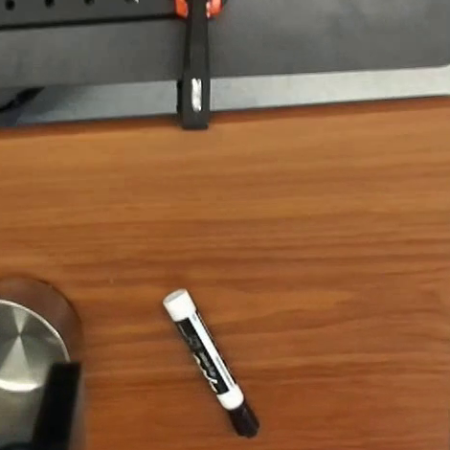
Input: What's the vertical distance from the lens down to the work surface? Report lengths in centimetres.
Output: 48.1 centimetres
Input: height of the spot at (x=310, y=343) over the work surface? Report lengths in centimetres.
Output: 0.0 centimetres
